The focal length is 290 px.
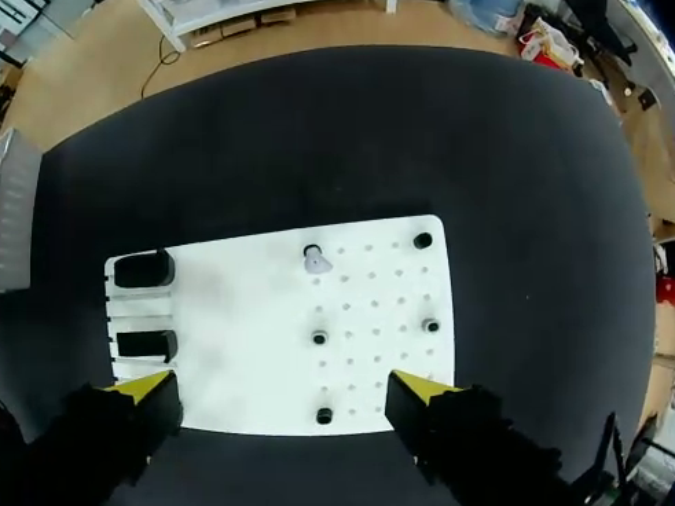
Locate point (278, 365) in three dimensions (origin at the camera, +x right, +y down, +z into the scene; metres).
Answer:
(-0.042, 0.082, 0.198)

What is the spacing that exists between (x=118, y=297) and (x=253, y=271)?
137 mm

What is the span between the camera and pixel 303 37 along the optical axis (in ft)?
3.683

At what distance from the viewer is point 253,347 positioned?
0.655 feet

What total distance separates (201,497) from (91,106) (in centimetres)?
204.7

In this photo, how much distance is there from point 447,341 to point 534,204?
0.476 ft

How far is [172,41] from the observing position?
3.472 feet

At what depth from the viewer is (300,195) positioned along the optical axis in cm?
21.8

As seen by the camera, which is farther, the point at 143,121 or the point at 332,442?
the point at 143,121

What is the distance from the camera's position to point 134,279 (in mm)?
185

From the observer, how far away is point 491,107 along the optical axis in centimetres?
22.6

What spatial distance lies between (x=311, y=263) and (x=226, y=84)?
208 millimetres

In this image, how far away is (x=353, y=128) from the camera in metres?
0.225

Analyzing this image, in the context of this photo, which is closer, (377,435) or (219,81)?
(377,435)

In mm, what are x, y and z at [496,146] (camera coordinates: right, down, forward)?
(146, -96, 221)

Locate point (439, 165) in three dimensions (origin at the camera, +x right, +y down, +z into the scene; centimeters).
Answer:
(8.4, -7.1, 21.9)

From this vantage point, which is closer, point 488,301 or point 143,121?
point 488,301

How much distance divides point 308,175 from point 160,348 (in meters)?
0.177

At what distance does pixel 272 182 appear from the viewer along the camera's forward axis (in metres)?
0.222

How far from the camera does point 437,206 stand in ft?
0.704

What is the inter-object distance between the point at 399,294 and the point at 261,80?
22.8 centimetres
